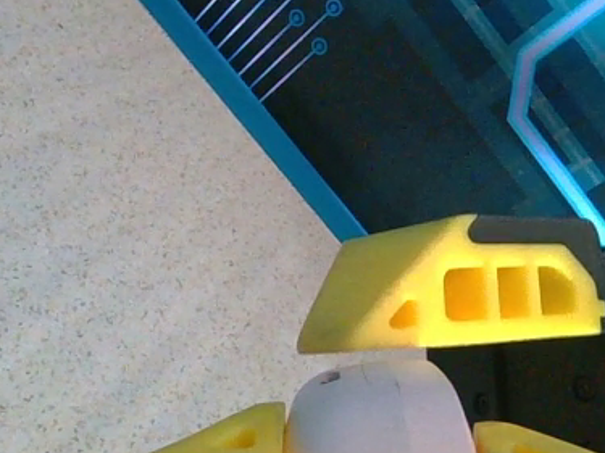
[request] How far is the point at (x=13, y=26) from where the picture was taken, in centimetres? No need to be exact.
[reply] 51 centimeters
[request] How far is the point at (x=126, y=400) from where the picture was taken, in centimetres? No need to be exact.
[reply] 41 centimeters
[request] How far is the point at (x=55, y=365) from where the picture was taken, in centimetres? No need to be exact.
[reply] 39 centimeters
